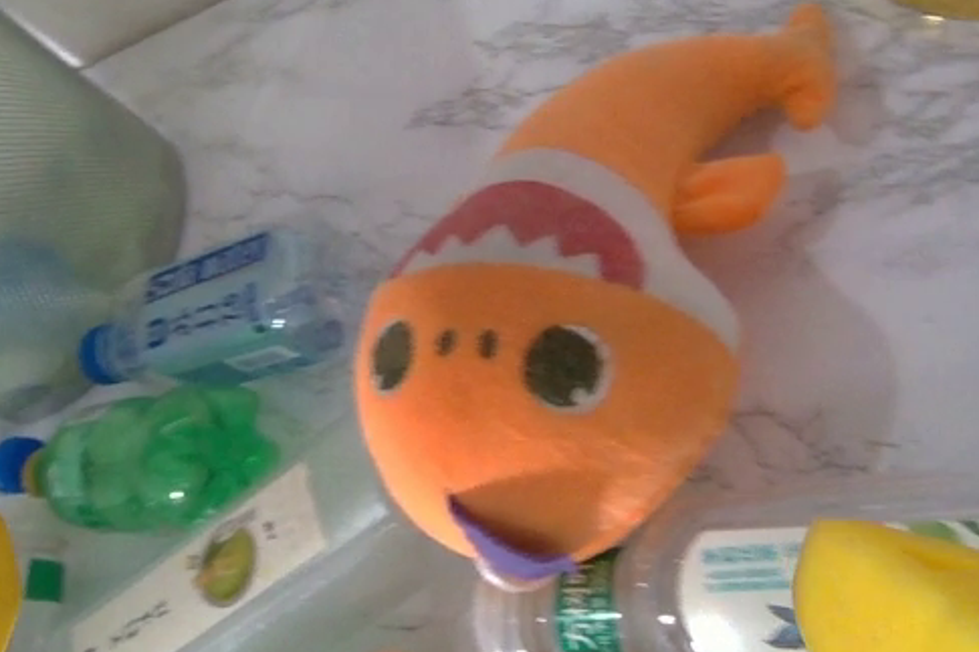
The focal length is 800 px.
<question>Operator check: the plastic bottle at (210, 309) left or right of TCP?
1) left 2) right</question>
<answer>1)</answer>
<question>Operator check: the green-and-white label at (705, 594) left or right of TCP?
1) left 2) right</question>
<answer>2)</answer>
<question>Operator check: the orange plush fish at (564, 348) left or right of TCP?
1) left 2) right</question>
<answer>2)</answer>
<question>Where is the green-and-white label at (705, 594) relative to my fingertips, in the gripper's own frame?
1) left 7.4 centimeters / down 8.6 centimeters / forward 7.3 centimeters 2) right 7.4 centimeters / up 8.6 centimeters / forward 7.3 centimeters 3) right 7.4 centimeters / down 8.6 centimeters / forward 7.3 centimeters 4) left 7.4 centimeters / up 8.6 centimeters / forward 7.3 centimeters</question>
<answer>3)</answer>
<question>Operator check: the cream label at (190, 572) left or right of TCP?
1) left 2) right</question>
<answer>1)</answer>
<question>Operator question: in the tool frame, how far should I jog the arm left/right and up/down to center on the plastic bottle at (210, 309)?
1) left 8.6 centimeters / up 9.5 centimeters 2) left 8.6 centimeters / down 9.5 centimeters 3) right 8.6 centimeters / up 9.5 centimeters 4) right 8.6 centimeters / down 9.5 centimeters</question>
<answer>2)</answer>
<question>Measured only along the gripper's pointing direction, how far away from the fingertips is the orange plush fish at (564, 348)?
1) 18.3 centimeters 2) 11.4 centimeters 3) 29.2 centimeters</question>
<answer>2)</answer>
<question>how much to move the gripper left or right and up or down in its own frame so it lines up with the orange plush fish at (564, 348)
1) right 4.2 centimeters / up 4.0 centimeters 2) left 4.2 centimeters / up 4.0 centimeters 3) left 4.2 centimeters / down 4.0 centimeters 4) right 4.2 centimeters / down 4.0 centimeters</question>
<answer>4)</answer>
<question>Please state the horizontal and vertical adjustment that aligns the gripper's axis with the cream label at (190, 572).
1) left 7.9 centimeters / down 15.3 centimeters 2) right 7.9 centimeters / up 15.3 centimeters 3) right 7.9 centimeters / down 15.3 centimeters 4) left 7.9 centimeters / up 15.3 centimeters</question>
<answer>1)</answer>
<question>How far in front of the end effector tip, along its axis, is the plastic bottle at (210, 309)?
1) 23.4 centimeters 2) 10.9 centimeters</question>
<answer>1)</answer>
